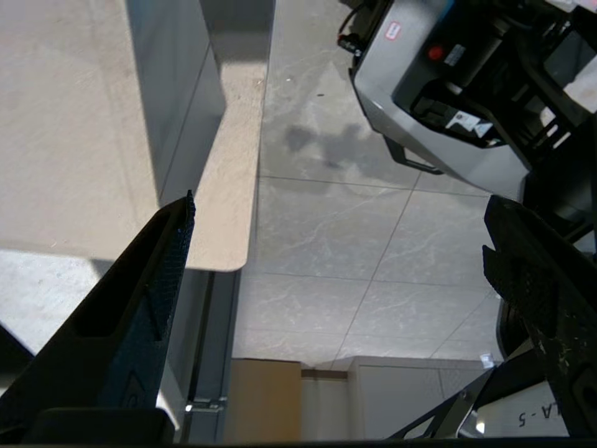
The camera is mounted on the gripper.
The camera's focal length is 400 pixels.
Okay, the surface at x=339, y=404 versus the surface at x=23, y=204: which one's closer to the camera?
=> The surface at x=23, y=204
What's nearer the camera in this picture, the surface at x=39, y=65 or the surface at x=269, y=159?
=> The surface at x=39, y=65
In this picture, how far from the camera is the surface at x=466, y=224? In m, please.
=> 1.5 m
What distance is the surface at x=293, y=191 from the camera at? In m, please.
=> 1.4 m
